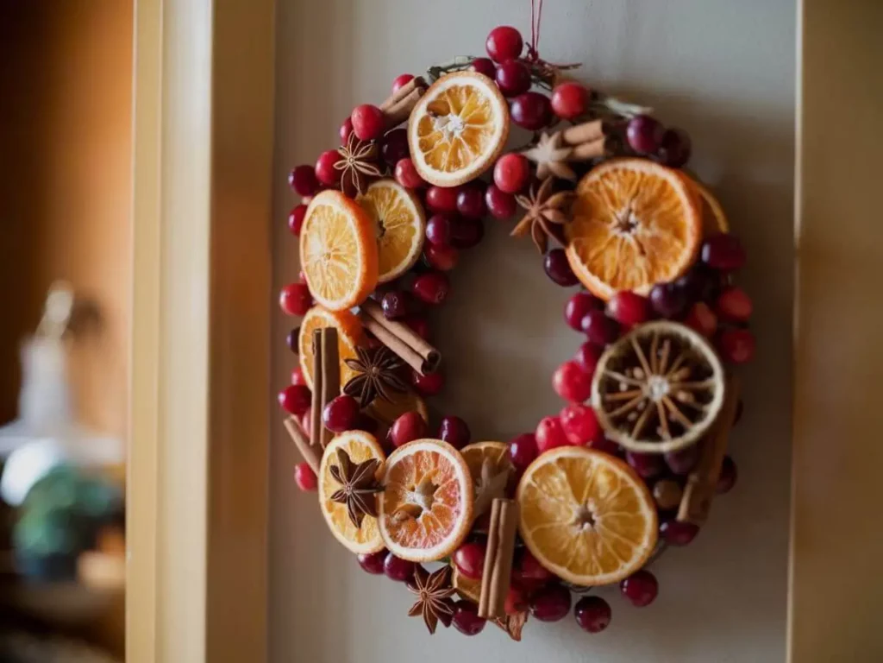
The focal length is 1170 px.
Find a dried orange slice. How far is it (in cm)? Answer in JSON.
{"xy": [631, 227], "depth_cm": 52.6}
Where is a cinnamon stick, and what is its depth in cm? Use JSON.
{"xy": [709, 461], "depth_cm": 51.4}
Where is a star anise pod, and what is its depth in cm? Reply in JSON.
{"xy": [356, 486], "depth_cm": 56.9}
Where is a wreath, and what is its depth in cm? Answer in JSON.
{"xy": [610, 383], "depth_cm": 52.1}
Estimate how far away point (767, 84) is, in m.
0.542
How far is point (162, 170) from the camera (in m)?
0.653
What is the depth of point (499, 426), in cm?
59.2
